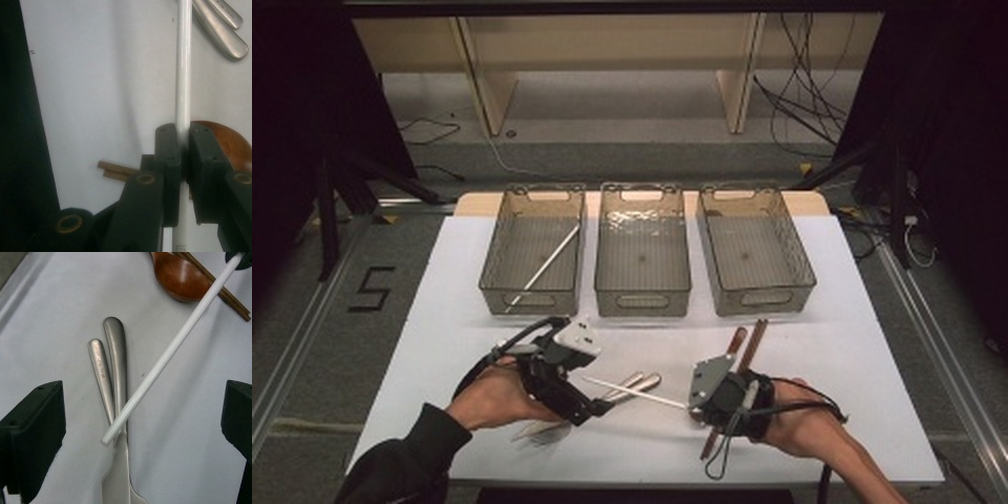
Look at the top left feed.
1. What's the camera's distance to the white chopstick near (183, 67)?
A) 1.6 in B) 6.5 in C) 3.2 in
C)
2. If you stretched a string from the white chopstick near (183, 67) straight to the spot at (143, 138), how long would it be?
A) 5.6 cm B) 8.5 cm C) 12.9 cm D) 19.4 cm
B)
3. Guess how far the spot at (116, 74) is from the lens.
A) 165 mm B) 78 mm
A)
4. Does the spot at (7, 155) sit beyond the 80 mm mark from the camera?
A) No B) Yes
B)
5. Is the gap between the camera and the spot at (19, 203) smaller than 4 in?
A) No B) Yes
A)
